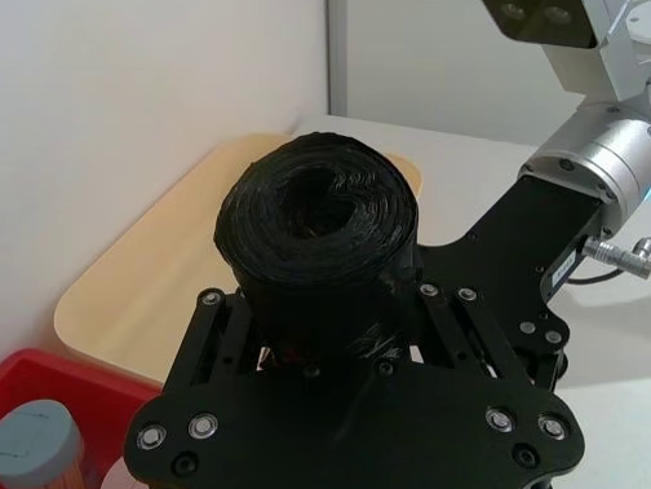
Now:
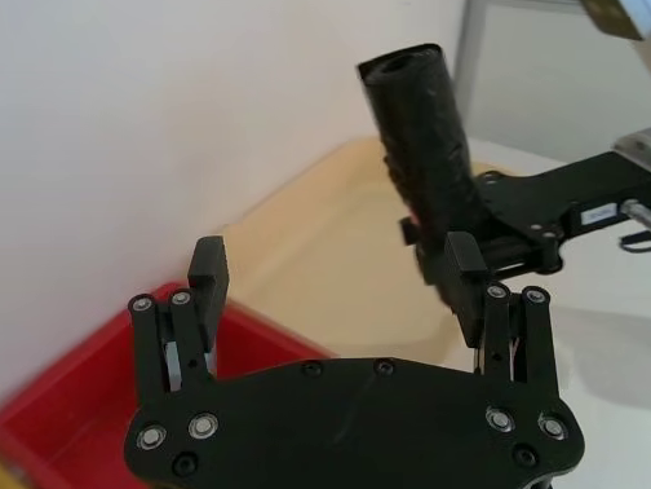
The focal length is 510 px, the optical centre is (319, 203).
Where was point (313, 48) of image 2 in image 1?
[155, 52]
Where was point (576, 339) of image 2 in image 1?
hidden
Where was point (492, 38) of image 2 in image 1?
[358, 13]
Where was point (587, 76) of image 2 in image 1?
[454, 43]
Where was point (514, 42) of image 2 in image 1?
[380, 15]
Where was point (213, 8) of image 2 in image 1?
[6, 23]
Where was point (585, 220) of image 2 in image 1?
moved
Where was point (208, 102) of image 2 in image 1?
[27, 136]
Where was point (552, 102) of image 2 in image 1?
[426, 73]
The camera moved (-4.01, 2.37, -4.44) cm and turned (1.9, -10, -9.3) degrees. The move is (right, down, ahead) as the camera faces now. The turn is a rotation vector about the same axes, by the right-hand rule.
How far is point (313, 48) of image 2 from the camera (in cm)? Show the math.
In image 1: (155, 52)
Lens distortion: small
With the camera's turn undone = (155, 52) rotated by (-1.9, 10, 9.3) degrees = (273, 59)
Shift in x = 273 - 313 = -40 px
Pixels from centre = 273 - 319 = -46 px
Depth = (focal length * move right - pixels from centre * move ahead) / shift = (510 * (-4.01) - (-46) * (-4.44)) / (-40) = (-2045.1 - 204.24) / (-40) = -2249.34 / (-40) = 56.2 cm
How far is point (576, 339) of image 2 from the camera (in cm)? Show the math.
In image 1: hidden, so can't triangulate
Depth: about 54.5 cm
